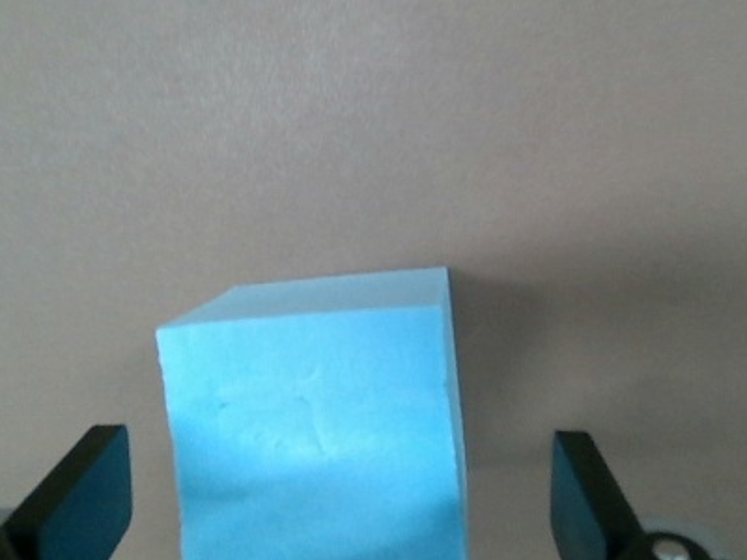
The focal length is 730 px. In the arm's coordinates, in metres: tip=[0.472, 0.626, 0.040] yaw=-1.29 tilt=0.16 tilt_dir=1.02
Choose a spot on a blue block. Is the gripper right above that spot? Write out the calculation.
Blue block: at (318, 460)
Going straight down, the gripper lands at: (347, 445)
Offset right in the picture ≈ -0.003 m
Offset up in the picture ≈ 0.003 m
Picture right, in the arm's axes = (cos(yaw), sin(yaw)) = (cos(-1.29), sin(-1.29)) = (0.277, -0.961)
Picture up, in the arm's axes = (-sin(yaw), cos(yaw)) = (0.961, 0.277)
Move = offset right * picture right + offset up * picture up = -0.003 * (0.277, -0.961) + 0.003 * (0.961, 0.277) = (0.002, 0.004) m
Goal = tip + move = (0.472, 0.626) + (0.002, 0.004) = (0.474, 0.630) m
Distance to move = sqrt(0.002^2 + 0.004^2) = 0.004 m
Lined up (within 0.02 m)? 0.004 < 0.02, so yes
